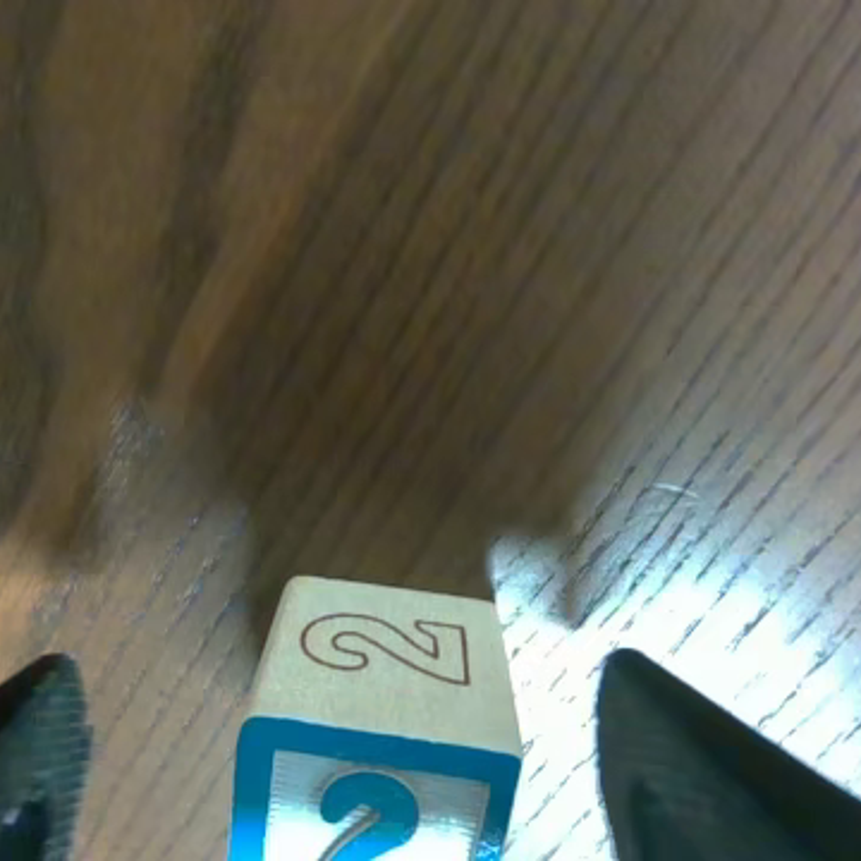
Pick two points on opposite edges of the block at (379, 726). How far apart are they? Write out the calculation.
Physical size ≈ 2.9 cm
Edges: (246, 716), (518, 738)
Size in the image = √((518 − 246)² + (738 − 716)²) = 273 px
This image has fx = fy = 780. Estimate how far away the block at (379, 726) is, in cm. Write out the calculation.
Distance = focal length × physical size / size in the image = 780 × 2.9 / 273 = 8.3 cm
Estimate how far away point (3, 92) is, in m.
0.095
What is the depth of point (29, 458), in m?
0.110
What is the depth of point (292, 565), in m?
0.110
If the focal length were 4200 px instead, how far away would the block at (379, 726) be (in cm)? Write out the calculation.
Distance = focal length × physical size / size in the image = 4200 × 2.9 / 273 = 44.6 cm
